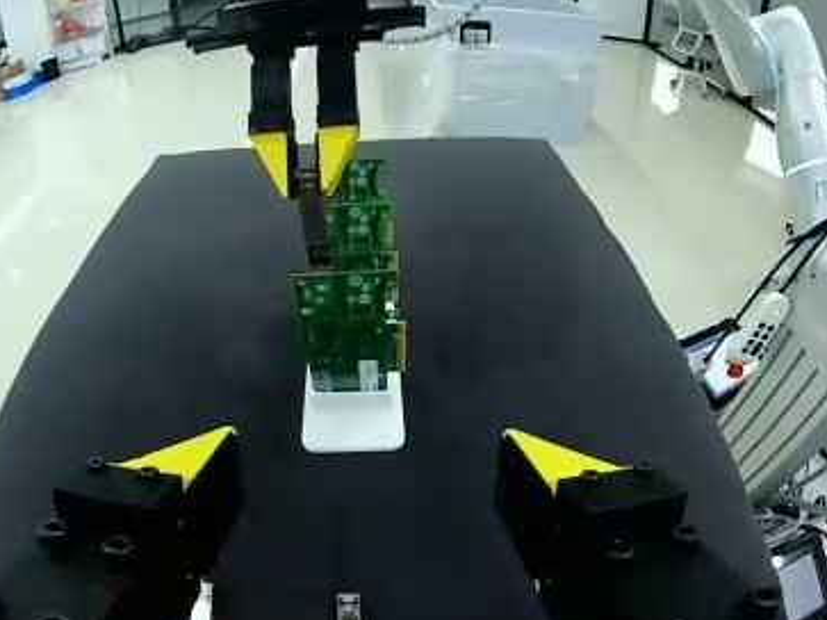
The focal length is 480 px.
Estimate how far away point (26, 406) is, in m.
0.360
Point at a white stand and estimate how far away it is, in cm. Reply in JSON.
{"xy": [340, 420], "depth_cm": 36.7}
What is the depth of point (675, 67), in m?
4.249
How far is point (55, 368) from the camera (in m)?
0.403
